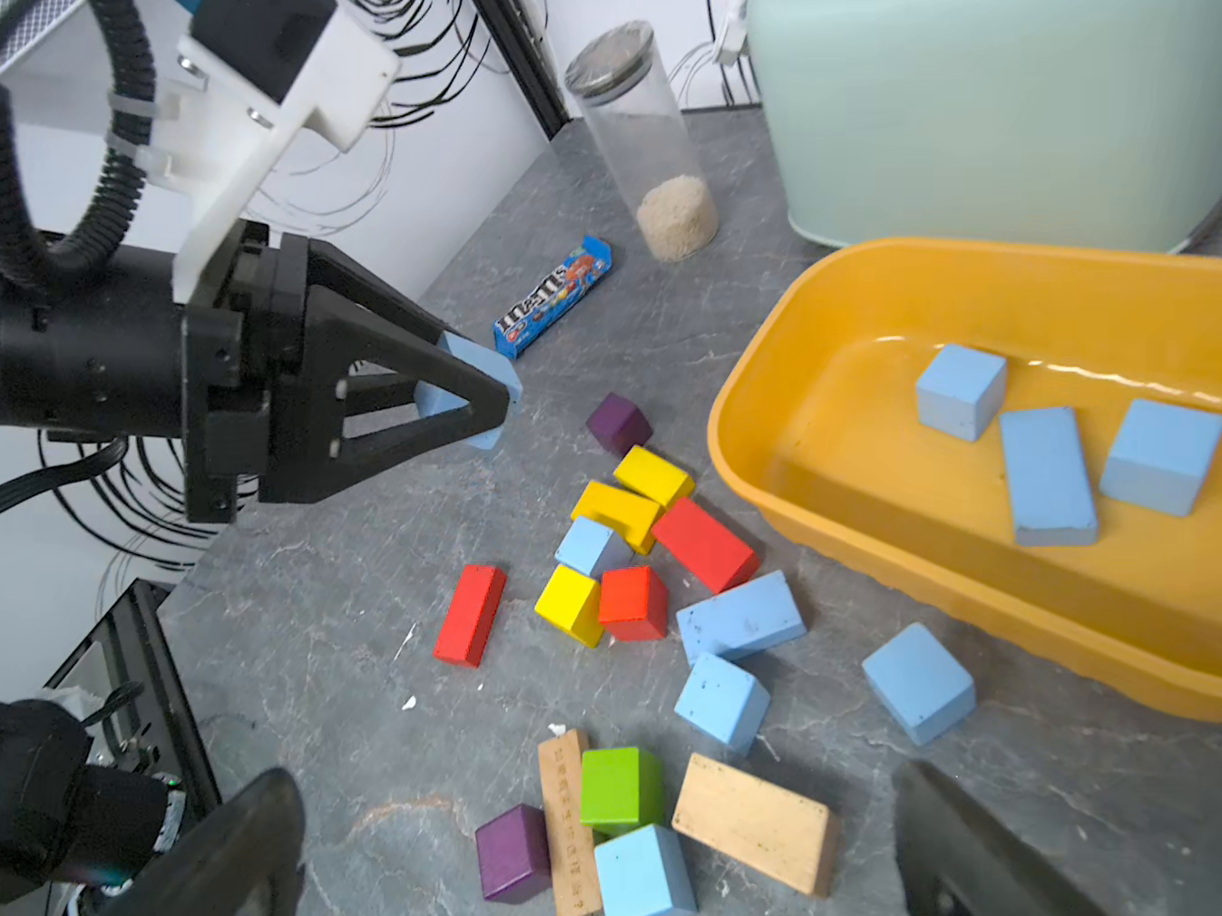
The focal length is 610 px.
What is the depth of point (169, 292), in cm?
17.9
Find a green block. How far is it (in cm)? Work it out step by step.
Location: (623, 772)
Edges: (582, 793), (664, 791)
Apparent size = sqrt((664 - 582)^2 + (793 - 791)^2) = 82 px
True size: about 3.9 cm
Distance = focal length * true size / apparent size = 610 * 3.9 / 82 = 29.0 cm
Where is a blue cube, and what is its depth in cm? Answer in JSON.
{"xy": [1168, 439], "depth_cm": 24.6}
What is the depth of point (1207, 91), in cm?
24.9
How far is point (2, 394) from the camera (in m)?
0.168
